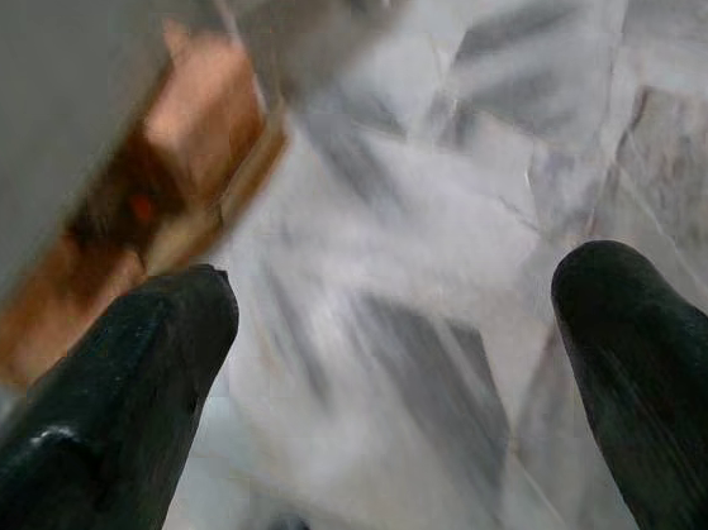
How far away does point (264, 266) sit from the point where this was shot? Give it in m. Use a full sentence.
From where the picture was taken, point (264, 266) is about 0.848 meters away.
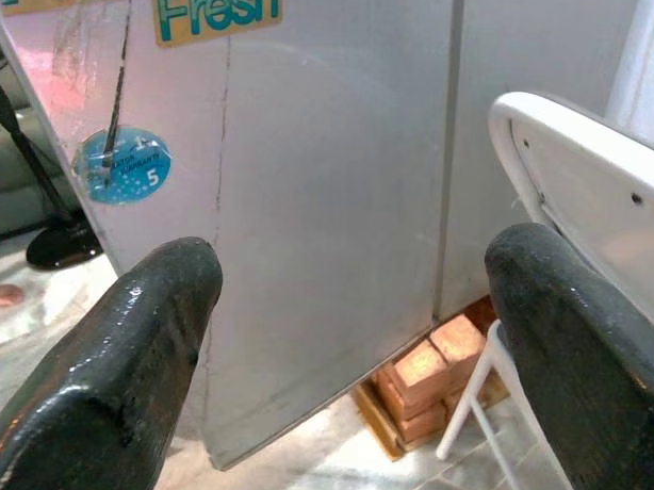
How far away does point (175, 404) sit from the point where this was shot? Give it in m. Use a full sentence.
From where the picture was taken, point (175, 404) is about 0.075 meters away.
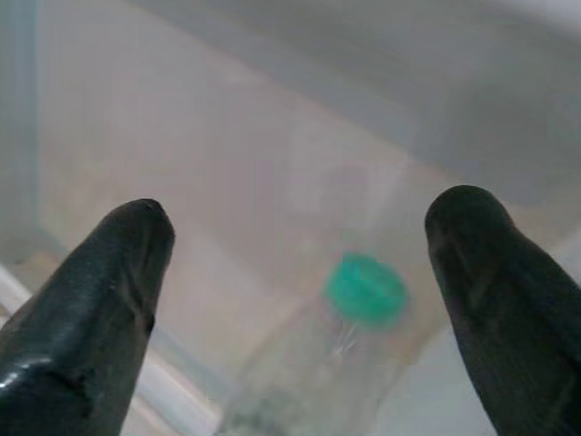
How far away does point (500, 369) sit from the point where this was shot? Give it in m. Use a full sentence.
From where the picture was taken, point (500, 369) is about 0.074 meters away.
